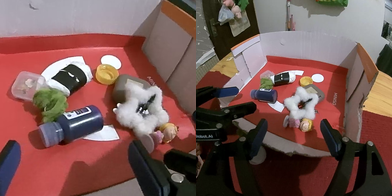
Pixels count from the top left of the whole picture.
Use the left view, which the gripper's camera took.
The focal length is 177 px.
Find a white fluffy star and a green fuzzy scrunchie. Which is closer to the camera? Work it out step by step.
White fluffy star: at (143, 111), depth ~ 19.5 cm
Green fuzzy scrunchie: at (51, 102), depth ~ 17.2 cm
Depths: 17.2 < 19.5
Answer: green fuzzy scrunchie
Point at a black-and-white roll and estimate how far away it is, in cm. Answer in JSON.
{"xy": [71, 78], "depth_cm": 20.1}
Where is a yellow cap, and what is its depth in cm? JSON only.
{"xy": [106, 74], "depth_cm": 23.8}
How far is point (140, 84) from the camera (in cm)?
21.5
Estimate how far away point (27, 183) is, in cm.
13.6
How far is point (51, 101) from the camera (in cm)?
17.3
